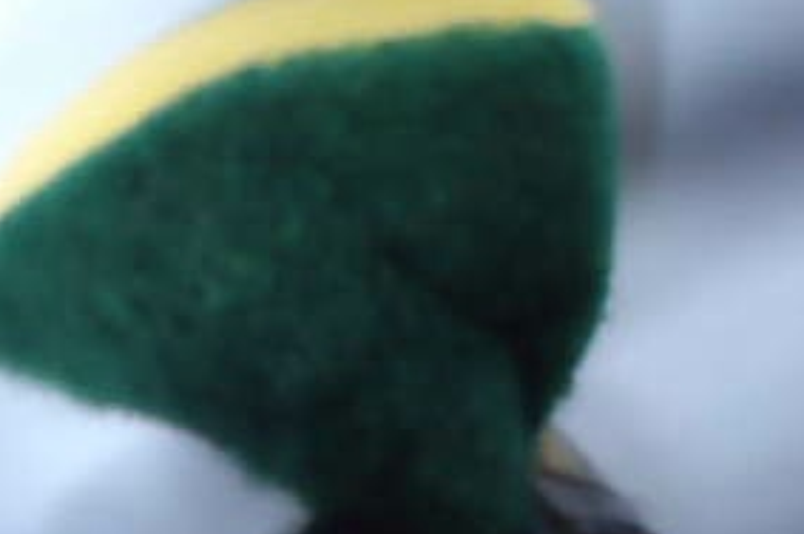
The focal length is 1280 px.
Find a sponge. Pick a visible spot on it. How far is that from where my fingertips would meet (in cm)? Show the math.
Where the fingertips would meet: at (473, 444), depth ≈ 13.4 cm
Sponge: at (311, 237), depth ≈ 12.1 cm
Ahead = object depth - fingertip depth = 12.1 - 13.4 = -1.3 cm
Right of the fingertips ≈ -1.5 cm
Down from the fingertips ≈ -2.2 cm
Straight-line distance = sqrt(ahead^2 + right^2 + down^2) = sqrt((-1.3)^2 + (-1.5)^2 + (-2.2)^2) = 3.0 cm
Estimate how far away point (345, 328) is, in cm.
11.8
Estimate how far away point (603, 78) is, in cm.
13.1
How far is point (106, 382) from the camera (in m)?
0.130
